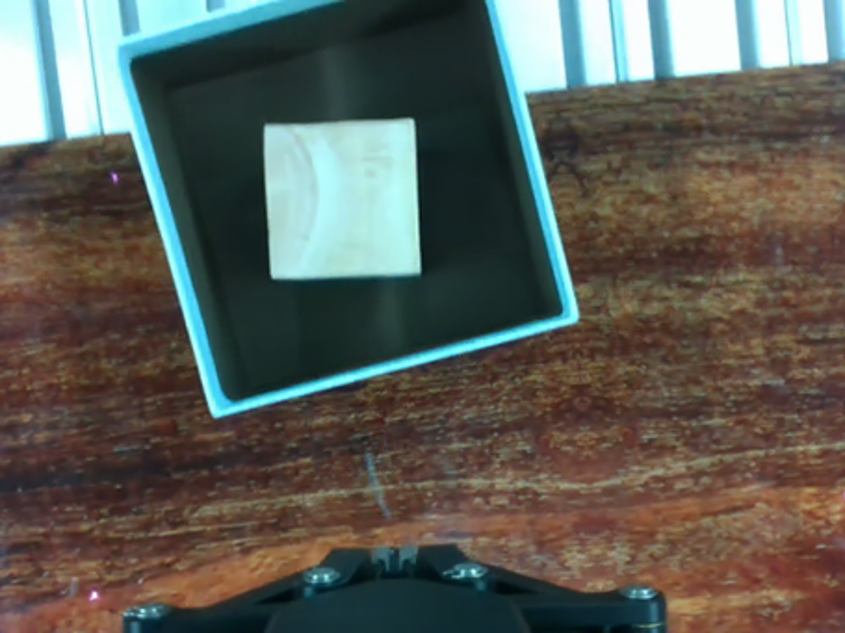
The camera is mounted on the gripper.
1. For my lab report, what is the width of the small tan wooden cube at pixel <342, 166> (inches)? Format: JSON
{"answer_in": 2.3}
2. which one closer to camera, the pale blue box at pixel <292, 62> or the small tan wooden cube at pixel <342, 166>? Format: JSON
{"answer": "small tan wooden cube"}
